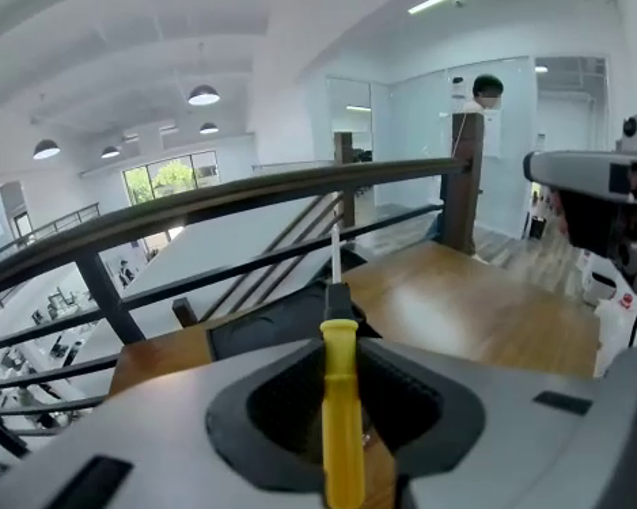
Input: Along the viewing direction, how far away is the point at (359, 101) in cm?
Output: 327.0 centimeters
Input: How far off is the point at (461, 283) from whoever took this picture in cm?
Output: 48.1 centimeters
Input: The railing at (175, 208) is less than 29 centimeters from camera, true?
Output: no
